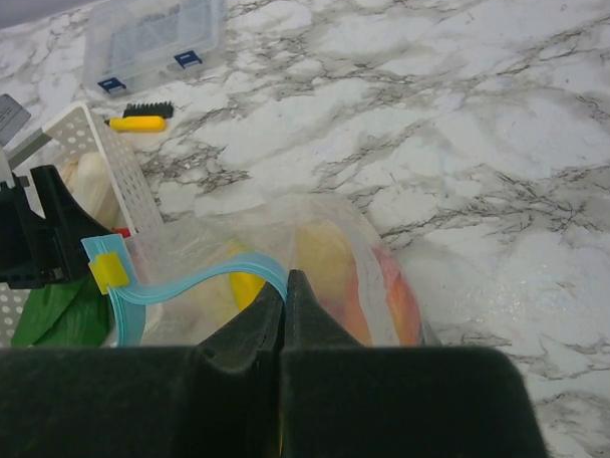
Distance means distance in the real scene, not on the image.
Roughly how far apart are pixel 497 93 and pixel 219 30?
335 millimetres

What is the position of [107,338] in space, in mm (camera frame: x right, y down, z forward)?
(-220, 123, 437)

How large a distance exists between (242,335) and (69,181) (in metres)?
0.49

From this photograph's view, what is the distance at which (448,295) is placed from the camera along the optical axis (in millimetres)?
355

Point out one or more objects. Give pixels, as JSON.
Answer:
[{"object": "part-filled bag", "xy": [335, 228]}]

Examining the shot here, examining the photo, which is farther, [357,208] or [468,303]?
[357,208]

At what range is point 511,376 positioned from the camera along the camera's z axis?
0.106 feet

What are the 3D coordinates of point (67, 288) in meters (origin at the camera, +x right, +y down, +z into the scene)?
(-0.253, 0.064, 0.417)

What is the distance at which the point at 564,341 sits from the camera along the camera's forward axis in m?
0.32

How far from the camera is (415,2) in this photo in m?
0.45

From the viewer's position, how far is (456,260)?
0.36 meters

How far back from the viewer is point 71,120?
1.508ft

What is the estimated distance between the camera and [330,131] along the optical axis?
0.44 meters

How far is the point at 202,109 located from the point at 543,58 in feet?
1.27

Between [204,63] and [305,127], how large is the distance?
0.560 ft

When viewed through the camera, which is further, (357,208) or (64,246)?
(357,208)

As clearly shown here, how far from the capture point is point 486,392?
0.03 meters
